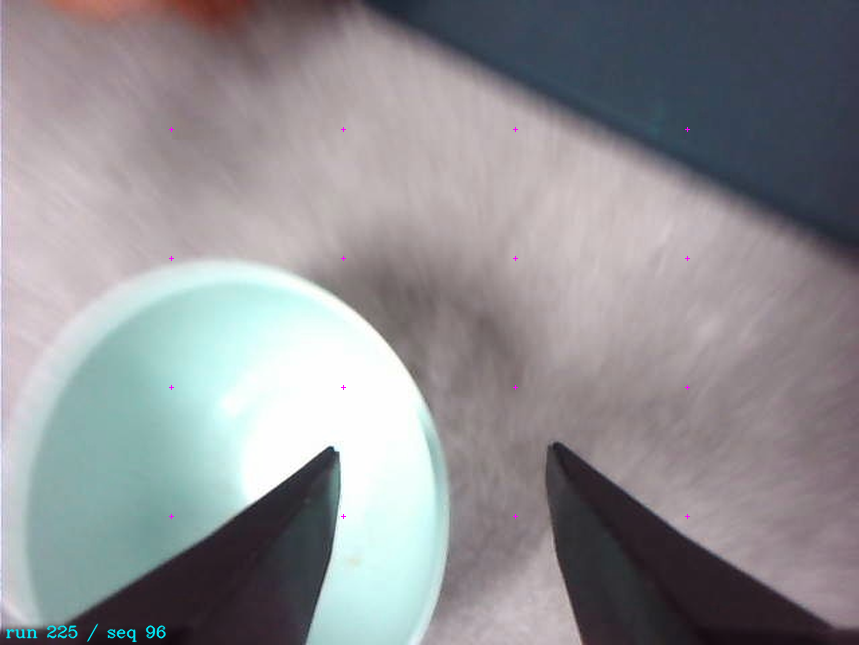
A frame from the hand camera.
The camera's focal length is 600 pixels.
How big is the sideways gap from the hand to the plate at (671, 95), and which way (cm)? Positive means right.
7.1
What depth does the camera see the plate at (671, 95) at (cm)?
18.8
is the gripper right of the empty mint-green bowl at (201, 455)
yes
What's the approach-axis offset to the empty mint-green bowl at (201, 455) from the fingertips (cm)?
7.3
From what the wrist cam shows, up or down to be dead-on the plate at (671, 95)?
up
